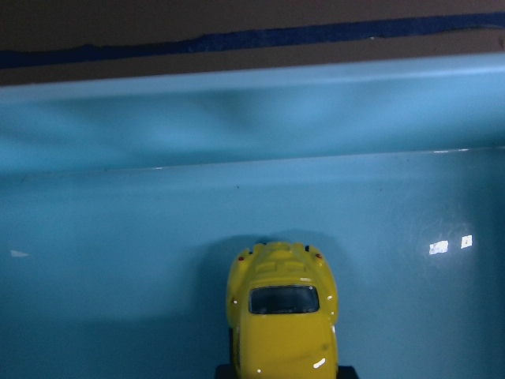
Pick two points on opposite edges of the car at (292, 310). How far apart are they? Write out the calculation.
Real size ≈ 4.3 cm
Opposite edges: (226, 310), (338, 310)
Size in the image = 338 − 226 = 112 px
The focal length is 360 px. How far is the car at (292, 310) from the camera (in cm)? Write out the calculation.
Depth = focal length × real size / size in the image = 360 × 4.3 / 112 = 13.8 cm
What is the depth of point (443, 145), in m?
0.17
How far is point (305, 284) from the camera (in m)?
0.13
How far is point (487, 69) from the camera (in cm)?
8.6
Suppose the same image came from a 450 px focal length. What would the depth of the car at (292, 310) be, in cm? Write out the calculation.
Depth = focal length × real size / size in the image = 450 × 4.3 / 112 = 17.3 cm
